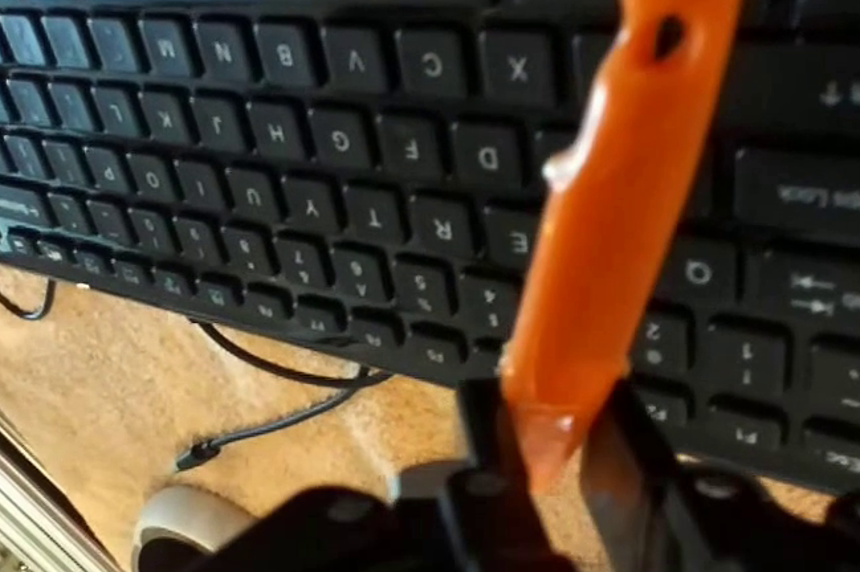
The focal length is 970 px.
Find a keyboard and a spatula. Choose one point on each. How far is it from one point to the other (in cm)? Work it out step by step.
Keyboard: pixel (305, 146), depth ≈ 22.3 cm
Spatula: pixel (620, 184), depth ≈ 12.5 cm
Difference in the image plane ≈ 5.3 cm
Depth difference = 22.3 − 12.5 = 9.8 cm
Total distance = √(difference in the image plane² + depth difference²) = √(5.3² + 9.8²) = 11.1 cm
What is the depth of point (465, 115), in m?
0.19
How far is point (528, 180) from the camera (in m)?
0.19
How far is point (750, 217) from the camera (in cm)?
16.7
